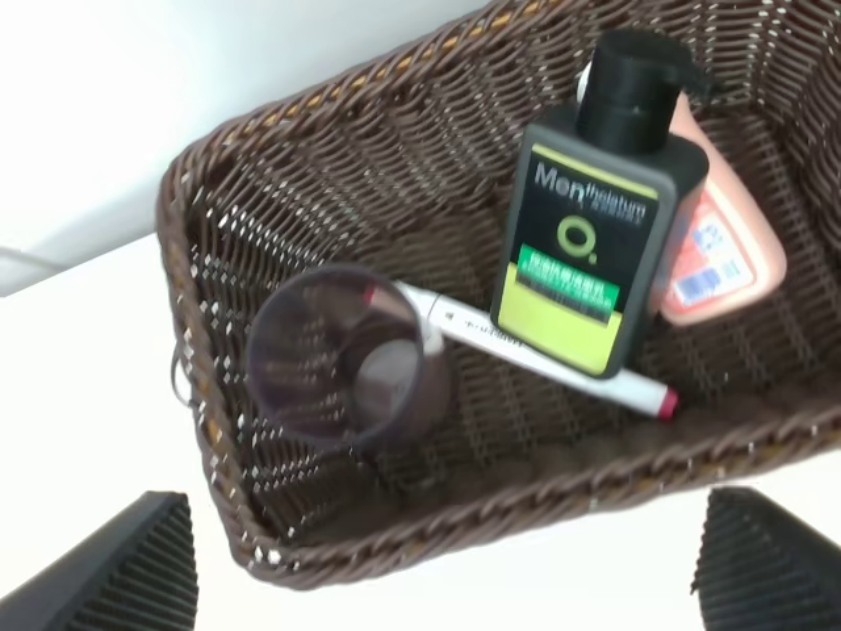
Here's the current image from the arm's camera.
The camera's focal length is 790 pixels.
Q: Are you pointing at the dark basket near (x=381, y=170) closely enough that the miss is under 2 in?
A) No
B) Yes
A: B
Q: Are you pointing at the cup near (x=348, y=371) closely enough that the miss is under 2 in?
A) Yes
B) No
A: B
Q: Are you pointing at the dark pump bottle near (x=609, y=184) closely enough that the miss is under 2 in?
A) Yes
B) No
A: B
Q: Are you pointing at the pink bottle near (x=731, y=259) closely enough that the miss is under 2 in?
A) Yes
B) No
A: B
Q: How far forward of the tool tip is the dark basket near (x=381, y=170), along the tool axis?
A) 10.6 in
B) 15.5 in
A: A
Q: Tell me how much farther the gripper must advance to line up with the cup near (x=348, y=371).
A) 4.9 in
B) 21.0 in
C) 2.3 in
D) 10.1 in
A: D
